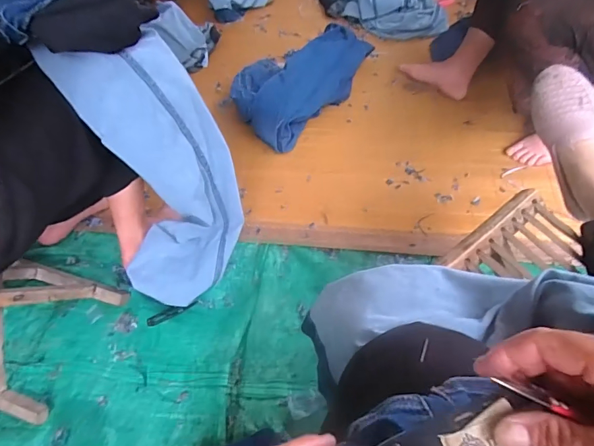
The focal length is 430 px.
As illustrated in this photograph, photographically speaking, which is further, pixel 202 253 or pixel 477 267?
pixel 202 253

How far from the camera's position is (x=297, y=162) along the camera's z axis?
1063 millimetres

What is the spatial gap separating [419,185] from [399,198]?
67mm

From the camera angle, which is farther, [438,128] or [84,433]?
[438,128]

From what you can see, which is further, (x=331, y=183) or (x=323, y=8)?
(x=323, y=8)

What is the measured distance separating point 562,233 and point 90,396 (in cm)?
74.0

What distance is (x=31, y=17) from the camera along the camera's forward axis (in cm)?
53.9

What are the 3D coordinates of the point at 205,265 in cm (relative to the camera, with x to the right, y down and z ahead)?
(-17.6, 8.2, 82.4)

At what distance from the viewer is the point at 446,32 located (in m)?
1.36

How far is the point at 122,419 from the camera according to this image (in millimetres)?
685

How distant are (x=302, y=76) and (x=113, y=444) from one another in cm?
89.0

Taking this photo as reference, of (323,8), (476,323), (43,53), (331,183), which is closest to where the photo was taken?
(476,323)

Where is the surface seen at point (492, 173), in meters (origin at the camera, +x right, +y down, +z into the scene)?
(0.453, -0.114, 0.991)

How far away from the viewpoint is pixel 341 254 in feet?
2.90

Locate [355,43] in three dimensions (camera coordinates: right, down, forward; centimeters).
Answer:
(17.3, -52.8, 126.0)

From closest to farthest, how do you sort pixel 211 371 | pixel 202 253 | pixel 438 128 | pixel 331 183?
pixel 211 371
pixel 202 253
pixel 331 183
pixel 438 128

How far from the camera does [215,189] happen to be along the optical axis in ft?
2.76

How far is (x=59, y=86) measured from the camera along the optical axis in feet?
2.07

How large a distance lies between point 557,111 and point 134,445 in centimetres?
77.9

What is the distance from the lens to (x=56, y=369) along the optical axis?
754 mm

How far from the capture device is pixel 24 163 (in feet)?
1.88

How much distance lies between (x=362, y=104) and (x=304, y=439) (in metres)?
1.06

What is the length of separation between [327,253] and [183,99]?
404 millimetres
